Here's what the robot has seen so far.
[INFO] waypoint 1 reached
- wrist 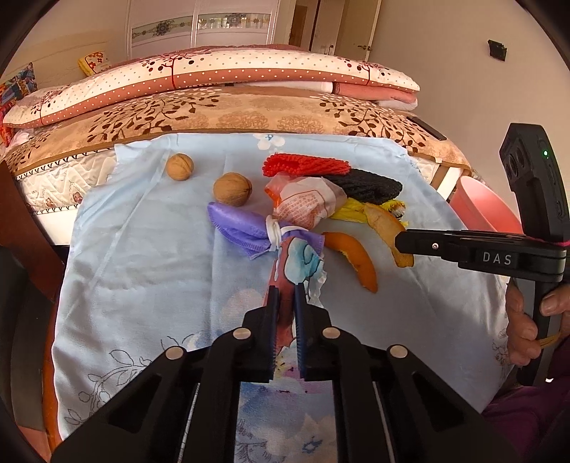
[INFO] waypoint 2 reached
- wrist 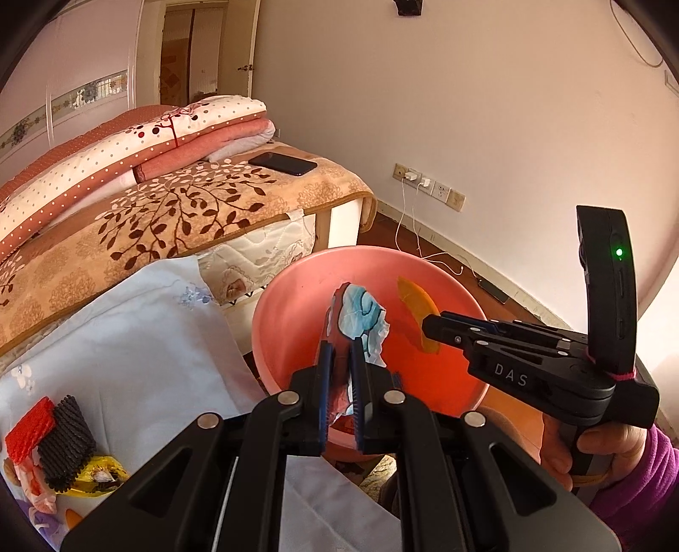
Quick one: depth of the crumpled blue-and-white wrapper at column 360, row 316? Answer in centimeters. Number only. 14.0
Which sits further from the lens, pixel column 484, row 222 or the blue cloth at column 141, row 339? pixel column 484, row 222
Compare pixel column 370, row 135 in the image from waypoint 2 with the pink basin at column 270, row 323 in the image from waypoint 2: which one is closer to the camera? pink basin at column 270, row 323 in the image from waypoint 2
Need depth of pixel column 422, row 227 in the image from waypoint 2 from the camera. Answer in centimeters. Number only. 131.4
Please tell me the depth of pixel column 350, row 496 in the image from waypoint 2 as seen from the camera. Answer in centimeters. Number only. 13.6
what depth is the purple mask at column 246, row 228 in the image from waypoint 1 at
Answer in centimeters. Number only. 17.3
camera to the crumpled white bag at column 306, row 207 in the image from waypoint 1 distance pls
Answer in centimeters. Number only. 18.5
